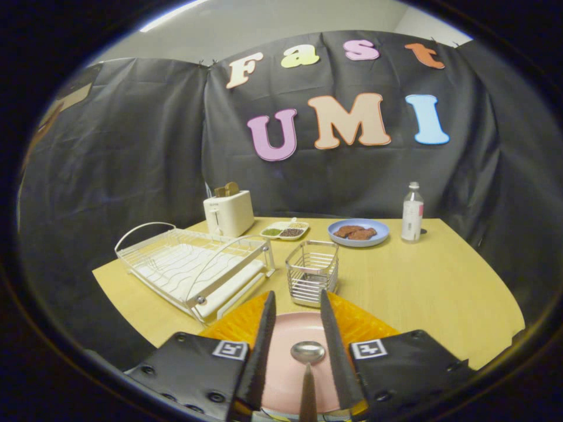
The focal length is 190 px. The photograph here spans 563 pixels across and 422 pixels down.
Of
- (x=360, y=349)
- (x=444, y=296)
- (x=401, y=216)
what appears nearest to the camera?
(x=360, y=349)

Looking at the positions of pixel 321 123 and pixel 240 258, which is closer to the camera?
pixel 240 258

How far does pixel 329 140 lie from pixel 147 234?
3.502 feet

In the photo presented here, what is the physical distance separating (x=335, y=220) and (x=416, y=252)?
1.302 ft

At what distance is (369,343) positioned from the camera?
0.188ft

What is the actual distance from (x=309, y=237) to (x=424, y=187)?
0.56 metres

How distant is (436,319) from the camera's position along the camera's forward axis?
0.658ft

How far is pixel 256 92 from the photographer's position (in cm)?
90.1

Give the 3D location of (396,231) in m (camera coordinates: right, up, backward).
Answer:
(0.395, -0.078, -0.574)

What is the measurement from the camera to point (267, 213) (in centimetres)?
108.0

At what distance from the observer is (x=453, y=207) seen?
592 millimetres

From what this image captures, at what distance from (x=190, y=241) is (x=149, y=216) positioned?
42.4cm

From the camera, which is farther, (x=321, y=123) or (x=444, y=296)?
(x=321, y=123)

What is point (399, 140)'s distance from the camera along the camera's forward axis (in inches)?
25.91

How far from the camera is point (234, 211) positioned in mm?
674

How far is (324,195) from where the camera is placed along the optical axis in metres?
0.90

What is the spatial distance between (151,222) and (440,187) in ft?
4.64

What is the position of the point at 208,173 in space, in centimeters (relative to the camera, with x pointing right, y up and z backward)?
(-48.1, 28.4, -117.6)

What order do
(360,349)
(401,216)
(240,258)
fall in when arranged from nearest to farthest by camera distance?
1. (360,349)
2. (240,258)
3. (401,216)

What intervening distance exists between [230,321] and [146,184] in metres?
1.05

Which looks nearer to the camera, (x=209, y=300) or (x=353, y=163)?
(x=209, y=300)

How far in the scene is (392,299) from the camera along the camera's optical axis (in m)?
0.29

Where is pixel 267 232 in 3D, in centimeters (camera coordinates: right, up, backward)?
(-5.3, -8.9, -69.9)
